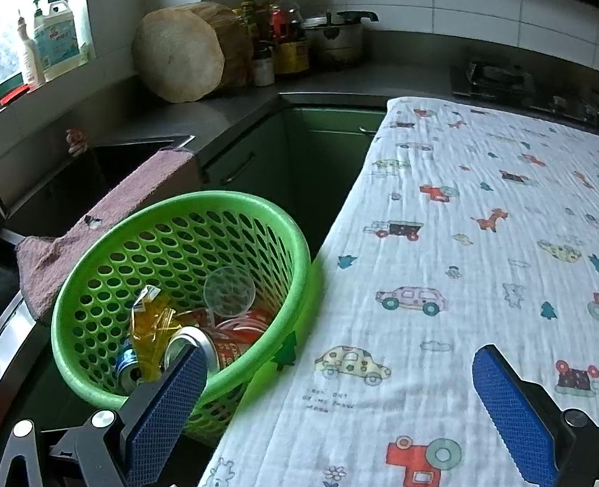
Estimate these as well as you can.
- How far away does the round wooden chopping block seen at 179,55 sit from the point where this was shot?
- The round wooden chopping block seen at 179,55 has a depth from the camera of 778 millimeters.
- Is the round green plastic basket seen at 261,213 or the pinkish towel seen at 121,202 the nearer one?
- Between the round green plastic basket seen at 261,213 and the pinkish towel seen at 121,202, the one closer to the camera is the round green plastic basket.
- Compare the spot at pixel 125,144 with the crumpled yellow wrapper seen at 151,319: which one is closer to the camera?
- Between the spot at pixel 125,144 and the crumpled yellow wrapper seen at 151,319, the one more in the foreground is the crumpled yellow wrapper seen at 151,319.
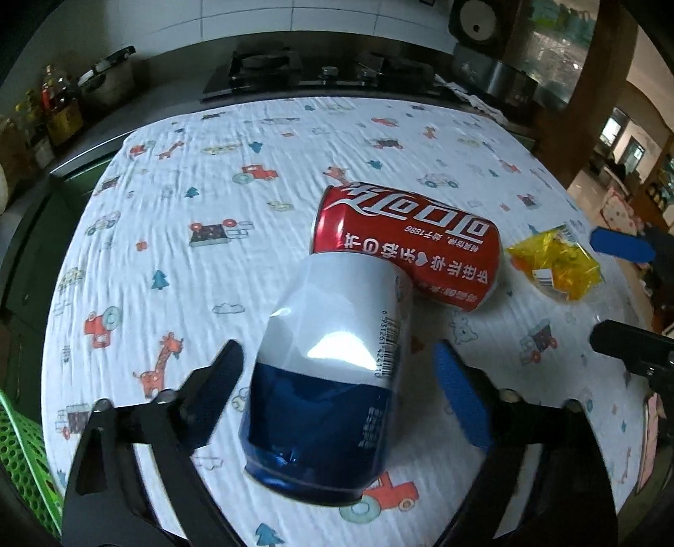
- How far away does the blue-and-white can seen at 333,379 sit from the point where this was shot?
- The blue-and-white can seen at 333,379 has a depth from the camera of 89 millimeters.
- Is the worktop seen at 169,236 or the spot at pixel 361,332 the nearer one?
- Between the worktop seen at 169,236 and the spot at pixel 361,332, the one closer to the camera is the spot at pixel 361,332.
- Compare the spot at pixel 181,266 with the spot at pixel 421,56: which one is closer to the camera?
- Between the spot at pixel 181,266 and the spot at pixel 421,56, the one more in the foreground is the spot at pixel 181,266.
